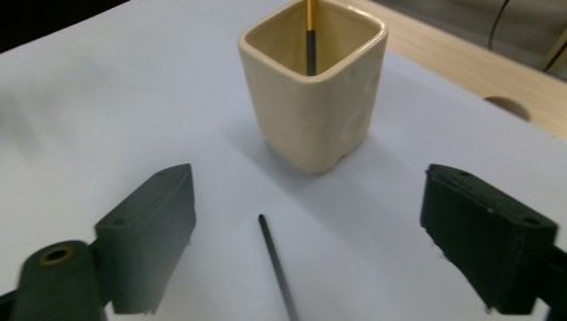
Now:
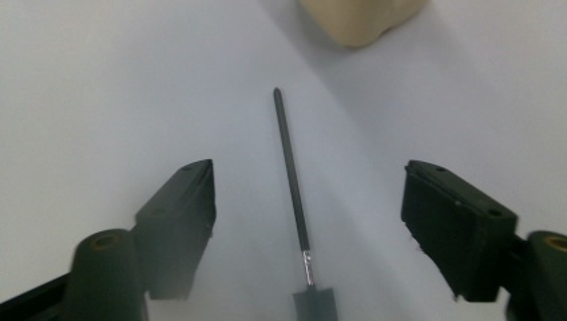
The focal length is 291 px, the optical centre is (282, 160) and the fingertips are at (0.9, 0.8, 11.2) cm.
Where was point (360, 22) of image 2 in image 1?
[320, 154]
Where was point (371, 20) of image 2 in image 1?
[328, 152]
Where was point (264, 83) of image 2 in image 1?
[249, 212]
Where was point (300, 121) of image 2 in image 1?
[284, 239]
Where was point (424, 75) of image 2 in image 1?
[379, 186]
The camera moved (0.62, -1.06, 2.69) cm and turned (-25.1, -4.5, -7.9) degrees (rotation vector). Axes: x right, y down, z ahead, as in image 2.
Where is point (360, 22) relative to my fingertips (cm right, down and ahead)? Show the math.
In image 1: (320, 154)
Lens distortion: small
With the camera's turn undone = (320, 154) rotated by (25.1, 4.5, 7.9) degrees = (360, 24)
Disparity in y = 24 - 22 = 2 px, too small to triangulate
Depth ≈ 17.6 cm
Right of the camera = (x - centre x) · depth / focal length = (360 - 282) · 17.6 / 291 = 4.7 cm
Down from the camera = (y - centre y) · depth / focal length = (22 - 160) · 17.6 / 291 = -8.3 cm
From the fingertips = (right, down, depth) - fingertips = (4.7, -8.3, 17.6) - (0.9, 0.8, 11.2) = (3.8, -9.1, 6.4) cm
Would closing now pinch that exact spot? no
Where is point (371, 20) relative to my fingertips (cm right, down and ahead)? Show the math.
In image 1: (328, 152)
Lens distortion: small
With the camera's turn undone = (328, 152) rotated by (25.1, 4.5, 7.9) degrees = (369, 22)
Disparity in x = 369 - 371 = -2 px, too small to triangulate
Depth ≈ 17.6 cm
Right of the camera = (x - centre x) · depth / focal length = (371 - 282) · 17.6 / 291 = 5.4 cm
Down from the camera = (y - centre y) · depth / focal length = (20 - 160) · 17.6 / 291 = -8.5 cm
From the fingertips = (right, down, depth) - fingertips = (5.4, -8.5, 17.6) - (0.9, 0.8, 11.2) = (4.5, -9.3, 6.4) cm
Would closing now pinch that exact spot? no
